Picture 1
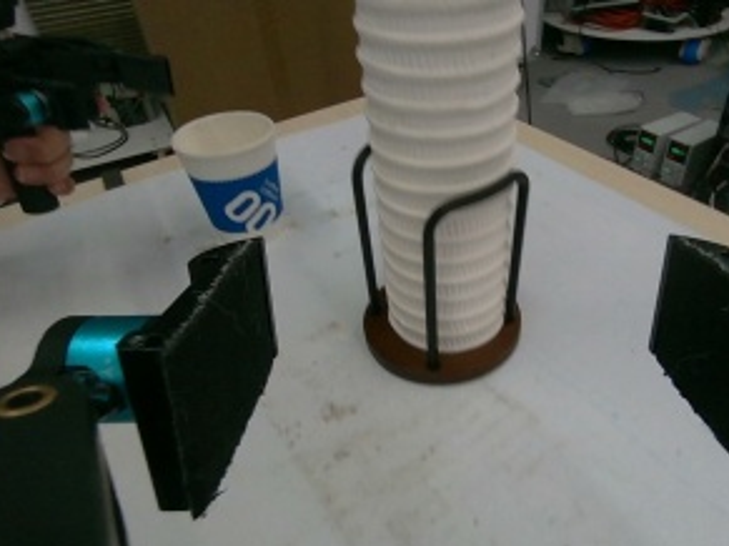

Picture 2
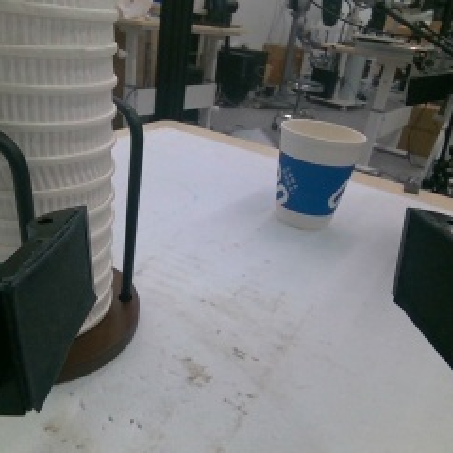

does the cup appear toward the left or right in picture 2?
right
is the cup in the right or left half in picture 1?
left
